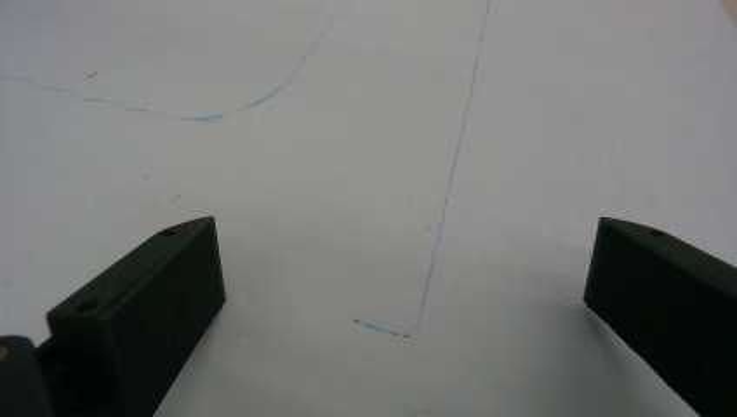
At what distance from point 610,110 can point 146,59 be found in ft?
0.88

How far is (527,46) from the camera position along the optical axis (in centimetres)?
23.6

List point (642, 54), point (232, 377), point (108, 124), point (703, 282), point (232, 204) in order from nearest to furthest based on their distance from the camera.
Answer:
point (703, 282), point (232, 377), point (232, 204), point (108, 124), point (642, 54)

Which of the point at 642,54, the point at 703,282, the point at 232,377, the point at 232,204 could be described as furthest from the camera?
the point at 642,54

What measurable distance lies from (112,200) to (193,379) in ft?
0.31

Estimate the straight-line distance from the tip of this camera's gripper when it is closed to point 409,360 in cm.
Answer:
4.5

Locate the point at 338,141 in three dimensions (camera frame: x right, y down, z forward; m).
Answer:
(-0.014, -0.033, 0.186)

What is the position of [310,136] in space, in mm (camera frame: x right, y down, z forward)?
(-28, -36, 188)

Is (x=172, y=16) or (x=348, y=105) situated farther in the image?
(x=172, y=16)

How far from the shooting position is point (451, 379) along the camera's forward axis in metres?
0.12

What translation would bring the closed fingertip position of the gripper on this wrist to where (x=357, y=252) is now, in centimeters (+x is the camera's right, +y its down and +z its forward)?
(-1.3, 0.9, 3.7)

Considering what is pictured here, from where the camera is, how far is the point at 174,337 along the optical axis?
8.0 cm

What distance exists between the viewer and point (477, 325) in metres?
0.13

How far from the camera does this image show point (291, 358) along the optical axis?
0.410ft

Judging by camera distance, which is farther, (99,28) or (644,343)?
(99,28)

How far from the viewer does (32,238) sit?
151mm

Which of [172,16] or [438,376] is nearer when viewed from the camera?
[438,376]

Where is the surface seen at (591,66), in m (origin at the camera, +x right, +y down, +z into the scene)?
(0.135, -0.086, 0.224)

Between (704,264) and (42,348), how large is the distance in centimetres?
12.1

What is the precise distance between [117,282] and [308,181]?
10.7 centimetres

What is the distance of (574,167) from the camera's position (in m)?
0.18

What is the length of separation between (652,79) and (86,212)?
30.2cm

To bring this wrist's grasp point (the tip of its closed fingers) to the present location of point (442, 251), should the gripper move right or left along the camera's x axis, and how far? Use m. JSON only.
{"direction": "right", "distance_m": 0.021}

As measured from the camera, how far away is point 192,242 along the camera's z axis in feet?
0.28

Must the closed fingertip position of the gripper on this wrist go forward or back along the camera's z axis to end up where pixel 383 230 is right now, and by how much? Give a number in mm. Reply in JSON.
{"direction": "forward", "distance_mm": 44}

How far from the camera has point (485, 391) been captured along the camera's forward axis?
12.1 cm

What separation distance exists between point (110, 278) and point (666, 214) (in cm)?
20.1
